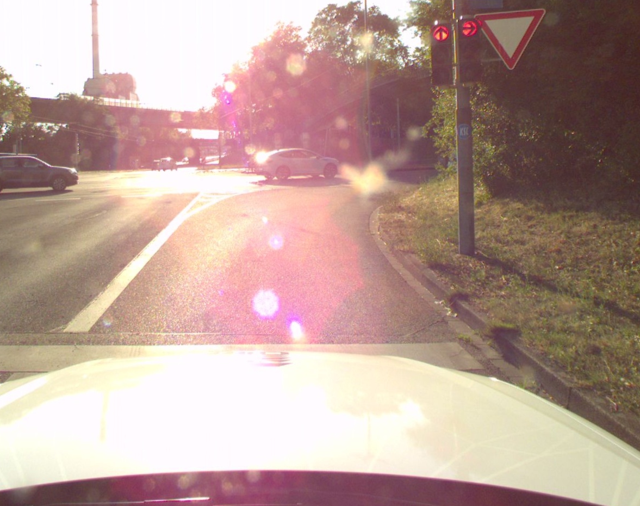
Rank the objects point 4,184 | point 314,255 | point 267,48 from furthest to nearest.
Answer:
point 267,48, point 4,184, point 314,255

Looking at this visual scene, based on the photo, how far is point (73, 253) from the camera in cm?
783

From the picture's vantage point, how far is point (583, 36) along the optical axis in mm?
8382

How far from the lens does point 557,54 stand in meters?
8.29

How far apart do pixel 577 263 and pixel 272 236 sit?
4753 mm

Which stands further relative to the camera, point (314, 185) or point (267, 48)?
point (267, 48)

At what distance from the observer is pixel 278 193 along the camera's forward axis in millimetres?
18969

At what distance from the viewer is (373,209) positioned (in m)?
14.2

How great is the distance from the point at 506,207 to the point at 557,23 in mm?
3147

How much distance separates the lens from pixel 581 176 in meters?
9.97

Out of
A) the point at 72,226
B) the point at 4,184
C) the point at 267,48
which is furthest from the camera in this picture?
the point at 267,48

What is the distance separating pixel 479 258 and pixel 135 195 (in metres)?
14.7

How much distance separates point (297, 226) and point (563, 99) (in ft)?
16.9

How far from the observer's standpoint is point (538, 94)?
9601mm

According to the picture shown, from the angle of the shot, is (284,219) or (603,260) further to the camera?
(284,219)

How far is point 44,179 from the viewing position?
69.5ft

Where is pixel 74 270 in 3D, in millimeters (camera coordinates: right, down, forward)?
(-3271, 251, 6736)

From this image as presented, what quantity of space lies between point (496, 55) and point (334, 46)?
68876 millimetres

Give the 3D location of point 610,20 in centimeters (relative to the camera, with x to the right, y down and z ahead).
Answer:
(395, -318, 753)

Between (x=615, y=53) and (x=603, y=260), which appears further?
(x=615, y=53)

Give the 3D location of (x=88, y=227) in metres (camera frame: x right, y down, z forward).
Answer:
(-4.98, -0.49, 10.75)

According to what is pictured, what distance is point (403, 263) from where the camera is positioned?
756 centimetres

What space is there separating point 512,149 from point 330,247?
474cm
